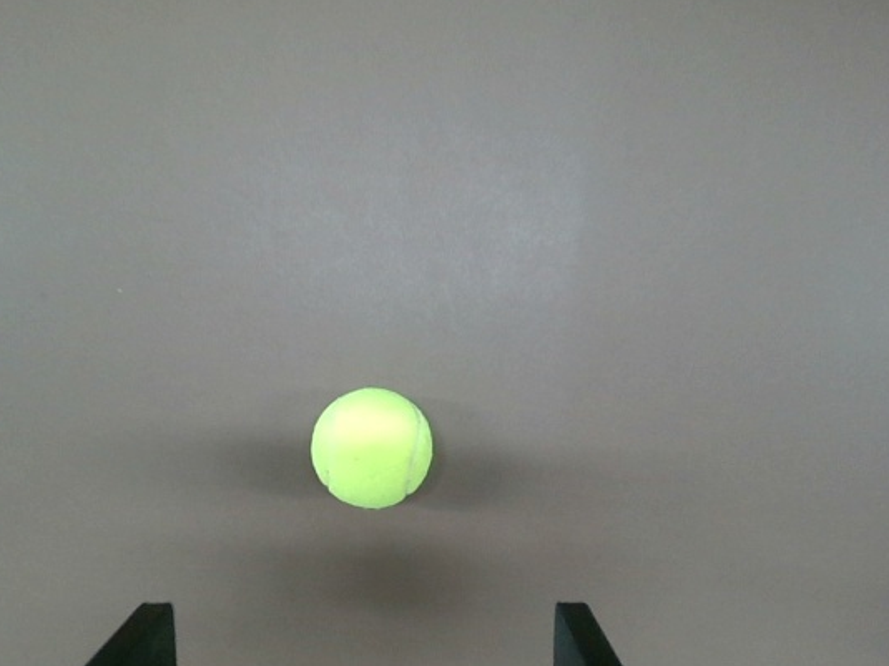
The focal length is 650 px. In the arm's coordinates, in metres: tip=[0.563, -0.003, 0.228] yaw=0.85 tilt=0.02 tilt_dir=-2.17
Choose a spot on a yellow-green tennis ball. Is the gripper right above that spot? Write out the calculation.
Yellow-green tennis ball: at (371, 447)
Going straight down, the gripper lands at: (394, 459)
Error right in the picture ≈ -0.012 m
Error up in the picture ≈ 0.006 m
Picture right, in the arm's axes = (cos(yaw), sin(yaw)) = (cos(0.85), sin(0.85)) = (0.660, 0.751)
Picture up, in the arm's axes = (-sin(yaw), cos(yaw)) = (-0.751, 0.660)
Move = error right × picture right + error up × picture up = -0.012 × (0.660, 0.751) + 0.006 × (-0.751, 0.660) = (-0.012, -0.005) m
Goal = tip + move = (0.563, -0.003) + (-0.012, -0.005) = (0.551, -0.008) m
Length of the move = √((-0.012)² + (-0.005)²) = 0.013 m
Lined up (within 0.02 m)? 0.013 < 0.02, so yes
